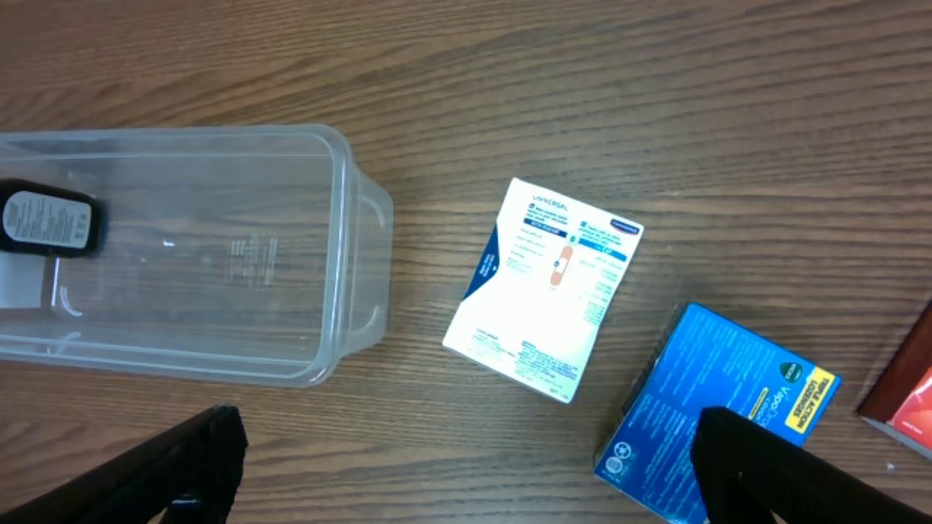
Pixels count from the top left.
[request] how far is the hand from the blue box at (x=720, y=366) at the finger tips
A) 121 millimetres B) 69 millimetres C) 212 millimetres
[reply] C) 212 millimetres
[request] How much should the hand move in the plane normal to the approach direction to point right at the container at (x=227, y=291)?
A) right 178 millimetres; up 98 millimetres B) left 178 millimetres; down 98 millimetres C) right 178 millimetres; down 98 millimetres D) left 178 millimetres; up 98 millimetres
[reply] B) left 178 millimetres; down 98 millimetres
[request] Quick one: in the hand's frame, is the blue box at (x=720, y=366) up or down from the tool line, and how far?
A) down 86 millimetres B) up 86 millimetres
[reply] A) down 86 millimetres
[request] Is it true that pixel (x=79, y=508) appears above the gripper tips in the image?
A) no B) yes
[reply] A) no
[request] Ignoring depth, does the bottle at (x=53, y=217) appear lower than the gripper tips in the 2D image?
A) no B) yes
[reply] A) no
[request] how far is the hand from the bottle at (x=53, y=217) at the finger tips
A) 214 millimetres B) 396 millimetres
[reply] B) 396 millimetres
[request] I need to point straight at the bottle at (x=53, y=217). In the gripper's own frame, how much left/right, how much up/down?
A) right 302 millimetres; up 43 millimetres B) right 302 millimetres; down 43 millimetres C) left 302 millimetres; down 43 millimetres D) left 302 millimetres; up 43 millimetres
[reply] C) left 302 millimetres; down 43 millimetres
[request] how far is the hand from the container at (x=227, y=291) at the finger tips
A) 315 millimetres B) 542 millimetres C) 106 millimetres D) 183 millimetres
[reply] A) 315 millimetres
